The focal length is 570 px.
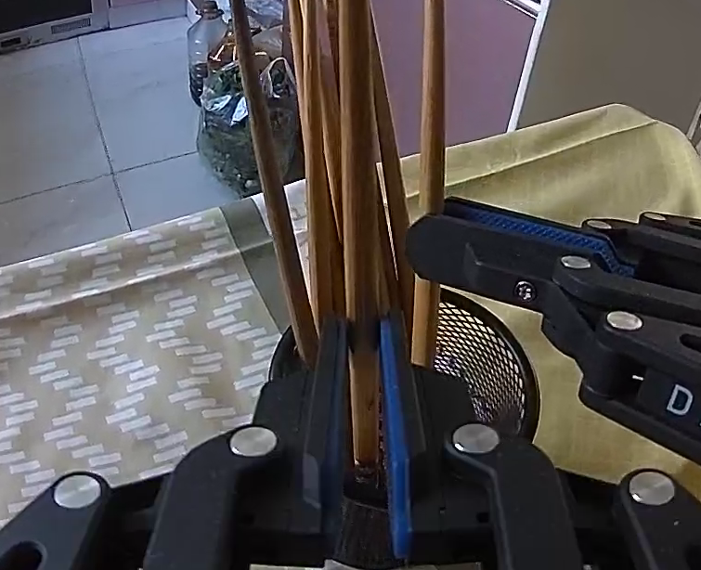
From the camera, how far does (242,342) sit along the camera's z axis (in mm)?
302

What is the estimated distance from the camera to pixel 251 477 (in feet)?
0.254

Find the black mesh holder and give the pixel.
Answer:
(495, 372)

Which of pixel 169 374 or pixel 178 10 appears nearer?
pixel 169 374

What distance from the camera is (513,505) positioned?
0.228ft

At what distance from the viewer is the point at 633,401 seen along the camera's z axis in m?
0.099

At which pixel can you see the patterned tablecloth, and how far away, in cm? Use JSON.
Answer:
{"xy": [31, 372], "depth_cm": 26.9}

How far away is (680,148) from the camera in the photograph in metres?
0.455

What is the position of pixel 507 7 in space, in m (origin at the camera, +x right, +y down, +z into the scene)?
(0.210, -0.361, 0.673)

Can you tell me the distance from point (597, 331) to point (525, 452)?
0.034 metres

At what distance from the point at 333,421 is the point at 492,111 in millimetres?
767

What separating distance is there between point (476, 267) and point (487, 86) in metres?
0.706

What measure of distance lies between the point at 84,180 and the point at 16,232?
0.260m

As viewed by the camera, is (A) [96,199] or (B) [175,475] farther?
(A) [96,199]

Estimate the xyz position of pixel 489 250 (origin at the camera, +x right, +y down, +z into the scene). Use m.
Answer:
(0.034, -0.008, 0.138)

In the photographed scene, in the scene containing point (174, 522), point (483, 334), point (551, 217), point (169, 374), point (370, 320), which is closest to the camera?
point (174, 522)

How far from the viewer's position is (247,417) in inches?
10.77

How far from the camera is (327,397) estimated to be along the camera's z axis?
0.094m

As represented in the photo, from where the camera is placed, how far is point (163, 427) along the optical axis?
0.260m
